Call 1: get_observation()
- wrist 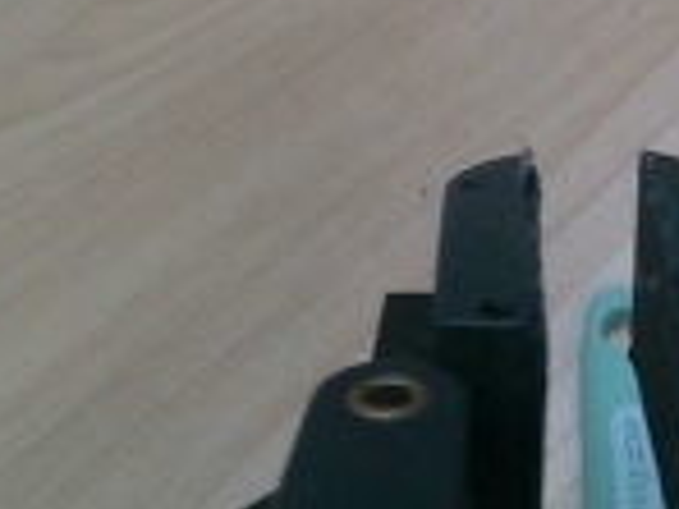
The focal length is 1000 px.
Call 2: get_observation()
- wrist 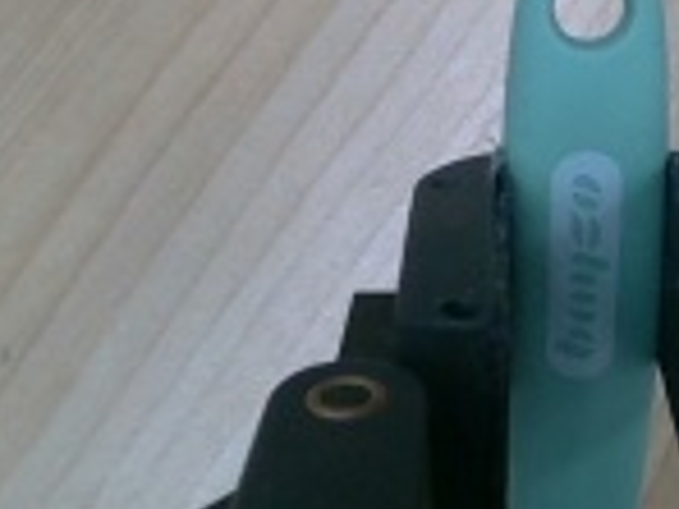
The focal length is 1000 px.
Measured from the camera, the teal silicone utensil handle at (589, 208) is 0.103 m away.
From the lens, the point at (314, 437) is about 0.070 m away.
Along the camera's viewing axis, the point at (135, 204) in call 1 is 0.211 m out.
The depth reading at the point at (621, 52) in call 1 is 0.198 m.
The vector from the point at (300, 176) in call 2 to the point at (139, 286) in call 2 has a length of 0.037 m.
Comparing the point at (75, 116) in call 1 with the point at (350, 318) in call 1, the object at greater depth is the point at (75, 116) in call 1.
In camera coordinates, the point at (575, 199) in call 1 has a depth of 0.187 m.
